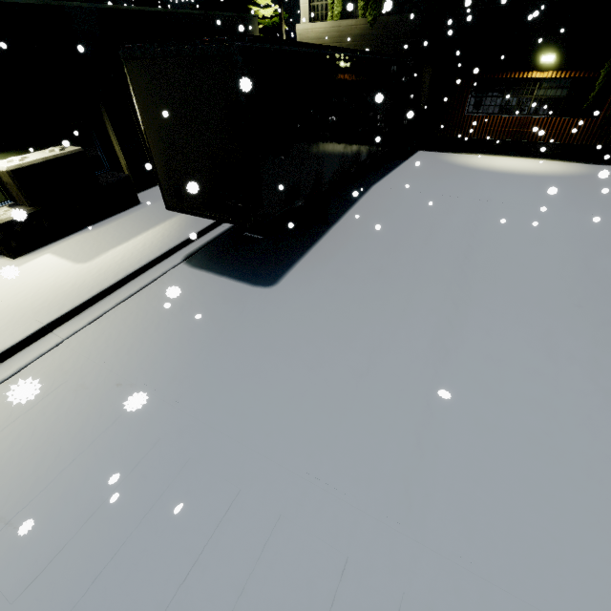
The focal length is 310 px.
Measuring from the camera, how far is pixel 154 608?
116 inches

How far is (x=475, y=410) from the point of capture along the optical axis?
4379 millimetres

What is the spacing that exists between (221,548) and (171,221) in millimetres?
8376

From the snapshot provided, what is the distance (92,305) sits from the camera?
21.4 ft

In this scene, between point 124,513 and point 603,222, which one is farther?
point 603,222

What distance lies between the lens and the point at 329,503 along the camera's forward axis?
356 centimetres

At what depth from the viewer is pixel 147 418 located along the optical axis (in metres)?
4.51

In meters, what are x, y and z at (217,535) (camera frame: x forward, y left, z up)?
(3.38, 0.98, -2.54)

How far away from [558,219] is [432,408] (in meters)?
7.97

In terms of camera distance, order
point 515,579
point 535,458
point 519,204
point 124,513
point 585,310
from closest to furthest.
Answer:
point 515,579 → point 124,513 → point 535,458 → point 585,310 → point 519,204

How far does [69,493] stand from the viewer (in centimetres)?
379

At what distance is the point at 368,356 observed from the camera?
521 cm

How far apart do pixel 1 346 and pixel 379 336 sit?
6.73m

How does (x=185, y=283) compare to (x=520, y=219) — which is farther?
(x=520, y=219)

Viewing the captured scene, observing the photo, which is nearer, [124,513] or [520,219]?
[124,513]

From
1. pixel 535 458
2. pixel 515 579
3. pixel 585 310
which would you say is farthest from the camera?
pixel 585 310

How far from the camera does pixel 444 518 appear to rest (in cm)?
340

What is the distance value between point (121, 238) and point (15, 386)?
8180 mm

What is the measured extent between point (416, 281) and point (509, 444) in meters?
3.66

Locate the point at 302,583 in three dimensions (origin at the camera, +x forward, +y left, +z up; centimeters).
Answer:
(305, 3, -278)

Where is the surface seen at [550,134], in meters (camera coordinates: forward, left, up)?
(14.49, -11.62, 8.13)

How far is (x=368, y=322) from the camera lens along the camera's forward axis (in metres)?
5.86

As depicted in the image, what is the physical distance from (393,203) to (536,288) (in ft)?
16.8
